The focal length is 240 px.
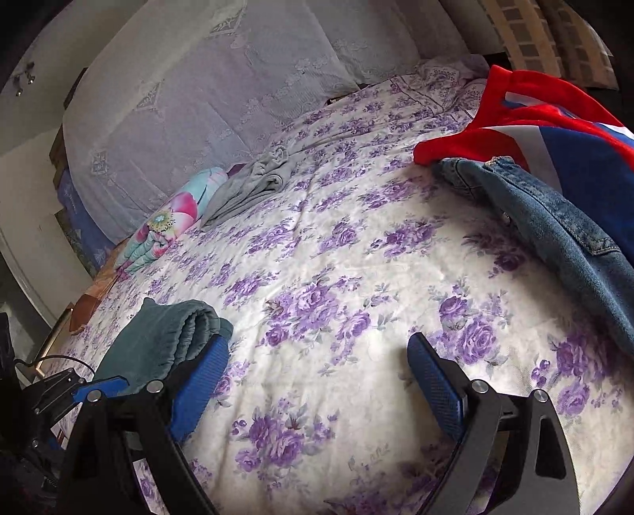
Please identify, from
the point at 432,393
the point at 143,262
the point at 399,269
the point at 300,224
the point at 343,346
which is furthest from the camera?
the point at 143,262

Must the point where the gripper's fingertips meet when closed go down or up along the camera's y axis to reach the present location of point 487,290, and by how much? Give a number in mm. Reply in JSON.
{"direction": "up", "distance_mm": 25}

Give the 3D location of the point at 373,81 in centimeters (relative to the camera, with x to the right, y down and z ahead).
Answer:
(17.2, -59.1, 58.5)

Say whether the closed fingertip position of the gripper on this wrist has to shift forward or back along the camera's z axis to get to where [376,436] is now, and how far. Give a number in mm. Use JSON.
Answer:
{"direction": "back", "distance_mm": 43}

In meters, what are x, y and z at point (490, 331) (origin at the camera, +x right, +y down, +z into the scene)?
(0.082, 0.029, 0.094)

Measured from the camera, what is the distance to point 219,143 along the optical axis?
2.653ft

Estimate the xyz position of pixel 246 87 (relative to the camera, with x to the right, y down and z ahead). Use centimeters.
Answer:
(-25.1, -63.5, 64.9)

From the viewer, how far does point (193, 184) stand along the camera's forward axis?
29.58 inches

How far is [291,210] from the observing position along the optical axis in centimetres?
37.0

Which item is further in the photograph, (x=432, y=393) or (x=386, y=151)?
(x=386, y=151)

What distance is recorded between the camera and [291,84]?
61.6cm

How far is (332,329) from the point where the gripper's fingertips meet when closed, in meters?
0.02

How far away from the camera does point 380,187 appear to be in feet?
0.95

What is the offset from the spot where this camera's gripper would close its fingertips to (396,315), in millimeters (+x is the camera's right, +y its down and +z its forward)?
(43, -10, 6)

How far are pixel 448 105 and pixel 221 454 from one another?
754 millimetres

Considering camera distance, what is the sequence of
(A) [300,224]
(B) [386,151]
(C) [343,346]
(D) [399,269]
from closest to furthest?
(C) [343,346]
(D) [399,269]
(A) [300,224]
(B) [386,151]

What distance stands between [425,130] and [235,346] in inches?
19.64

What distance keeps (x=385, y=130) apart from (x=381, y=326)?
0.52 metres

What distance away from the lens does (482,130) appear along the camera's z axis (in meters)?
0.15

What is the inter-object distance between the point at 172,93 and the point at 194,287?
2.938ft

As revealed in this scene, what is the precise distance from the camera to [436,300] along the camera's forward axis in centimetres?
12.7

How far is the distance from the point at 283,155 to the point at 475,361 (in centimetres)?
60.9

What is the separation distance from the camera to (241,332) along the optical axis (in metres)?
0.19

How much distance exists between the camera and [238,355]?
0.559ft

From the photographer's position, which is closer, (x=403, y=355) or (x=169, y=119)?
(x=403, y=355)

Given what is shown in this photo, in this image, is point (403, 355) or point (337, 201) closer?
point (403, 355)

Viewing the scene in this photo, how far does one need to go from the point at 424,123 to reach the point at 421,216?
39.9cm
